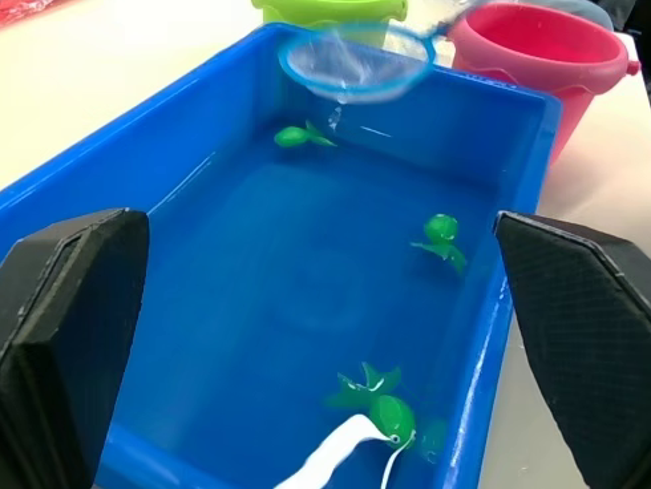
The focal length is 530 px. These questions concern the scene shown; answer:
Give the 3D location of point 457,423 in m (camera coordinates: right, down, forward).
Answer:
(0.037, 0.051, 0.150)

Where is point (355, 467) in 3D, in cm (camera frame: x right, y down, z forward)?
(1.1, 8.3, 19.4)

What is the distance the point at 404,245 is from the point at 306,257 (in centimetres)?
5.6

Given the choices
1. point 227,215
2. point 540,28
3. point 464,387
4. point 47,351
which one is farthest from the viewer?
point 540,28

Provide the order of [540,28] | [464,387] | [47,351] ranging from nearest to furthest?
[47,351] → [464,387] → [540,28]

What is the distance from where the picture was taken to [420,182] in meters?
0.337

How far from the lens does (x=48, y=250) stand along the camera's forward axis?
67 mm

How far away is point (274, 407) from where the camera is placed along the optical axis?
0.686 feet

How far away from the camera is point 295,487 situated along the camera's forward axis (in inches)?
7.35

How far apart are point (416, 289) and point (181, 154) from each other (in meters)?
0.148

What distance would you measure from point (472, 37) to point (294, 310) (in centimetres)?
20.7

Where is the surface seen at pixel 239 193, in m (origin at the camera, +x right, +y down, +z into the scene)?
(-0.053, -0.031, 0.315)

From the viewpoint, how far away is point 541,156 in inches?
10.23

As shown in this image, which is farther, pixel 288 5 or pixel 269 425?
pixel 288 5

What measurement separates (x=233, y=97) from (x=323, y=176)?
74 mm

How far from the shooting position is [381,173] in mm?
341

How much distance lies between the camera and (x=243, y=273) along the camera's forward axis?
267 millimetres

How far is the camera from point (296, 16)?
0.343m

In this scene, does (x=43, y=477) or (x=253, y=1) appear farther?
(x=253, y=1)

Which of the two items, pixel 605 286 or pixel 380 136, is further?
pixel 380 136

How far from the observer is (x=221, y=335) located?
0.775 feet

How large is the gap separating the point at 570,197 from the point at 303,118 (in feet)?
0.642
